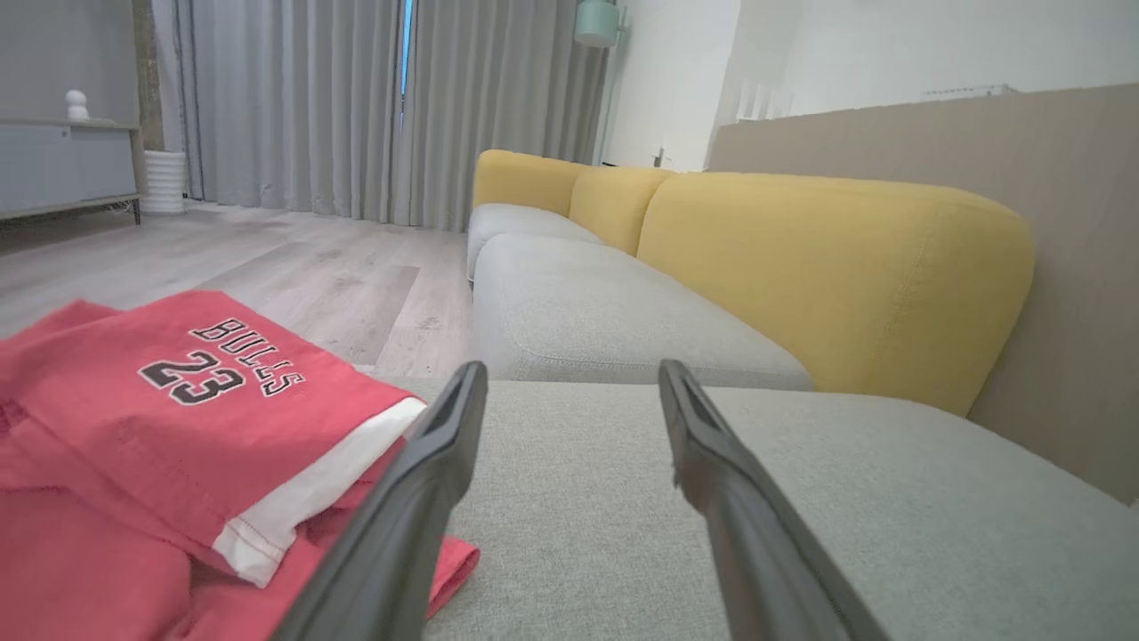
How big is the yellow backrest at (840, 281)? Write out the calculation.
Actual size ≈ 108.7 cm
Endpoints: (639, 246), (1018, 312)
Apparent size = sqrt((1018 - 639)^2 + (312 - 246)^2) = 385 px
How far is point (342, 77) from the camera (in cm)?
298.4
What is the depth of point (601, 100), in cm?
340.0
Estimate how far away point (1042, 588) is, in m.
0.274
